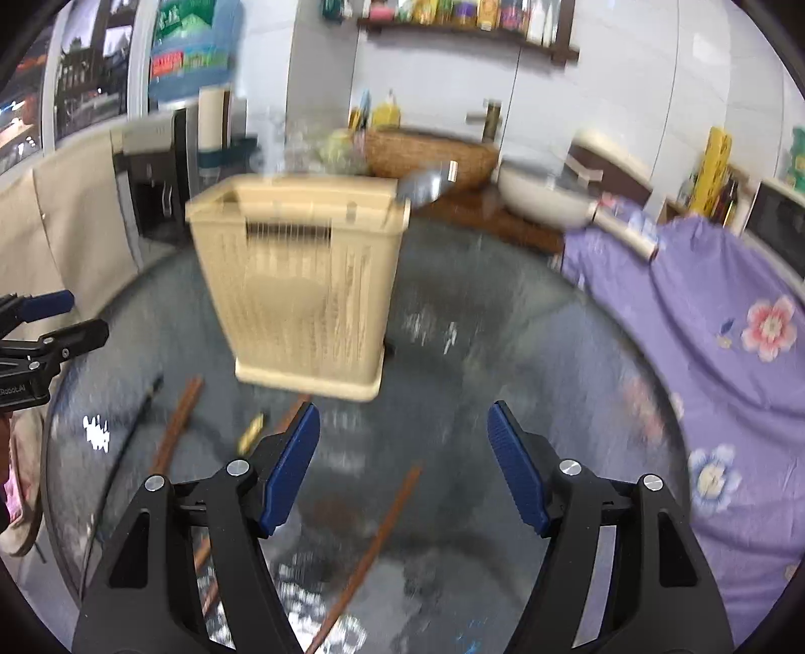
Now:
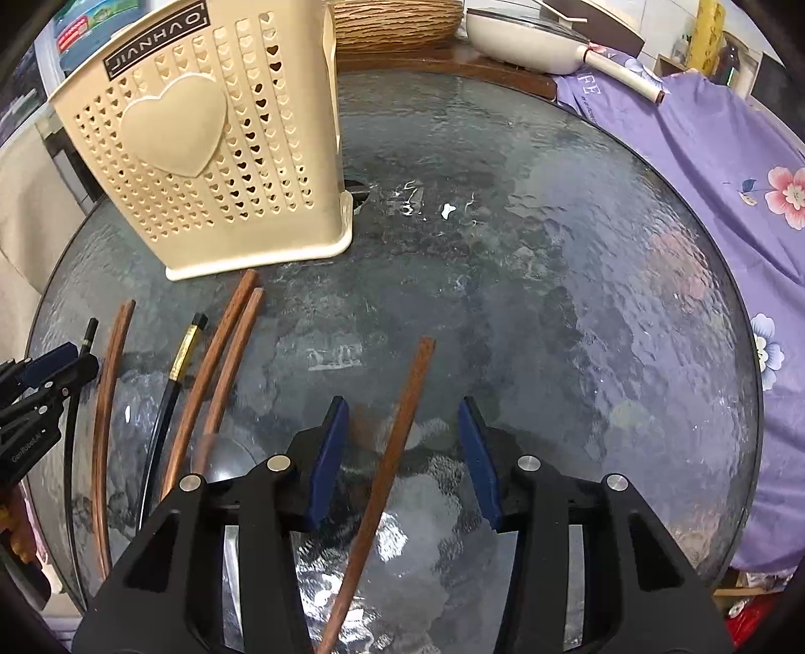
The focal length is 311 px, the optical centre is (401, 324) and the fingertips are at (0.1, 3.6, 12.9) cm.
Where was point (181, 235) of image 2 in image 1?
[261, 345]
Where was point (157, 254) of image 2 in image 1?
[233, 347]
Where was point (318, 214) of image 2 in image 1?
[363, 367]
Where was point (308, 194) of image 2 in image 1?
[361, 353]
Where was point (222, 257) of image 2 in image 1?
[286, 370]
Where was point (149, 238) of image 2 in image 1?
[234, 337]
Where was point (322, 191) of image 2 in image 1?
[371, 355]
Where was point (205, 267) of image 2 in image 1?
[270, 371]
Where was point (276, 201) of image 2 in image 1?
[338, 350]
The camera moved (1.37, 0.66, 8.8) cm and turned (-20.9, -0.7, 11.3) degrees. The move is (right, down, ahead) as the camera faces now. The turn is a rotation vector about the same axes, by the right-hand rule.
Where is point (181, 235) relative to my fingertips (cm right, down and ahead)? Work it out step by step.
Match in image 1: (261, 345)
Lens distortion: too large to triangulate
Estimated depth ≈ 14.1 cm
Right of the camera ≈ -12.7 cm
Down from the camera ≈ -5.2 cm
From the fingertips = (right, down, depth) - fingertips = (-12.7, -5.2, 14.1) - (0.1, 3.6, 12.9) = (-12.8, -8.8, 1.2) cm
Between the fingers? no
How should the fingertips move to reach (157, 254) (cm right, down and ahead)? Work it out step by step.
Match in image 1: (233, 347)
Lens distortion: too large to triangulate
Estimated depth ≈ 14.8 cm
Right of the camera ≈ -15.5 cm
Down from the camera ≈ -4.5 cm
From the fingertips = (right, down, depth) - fingertips = (-15.5, -4.5, 14.8) - (0.1, 3.6, 12.9) = (-15.6, -8.1, 1.9) cm
Between the fingers? no
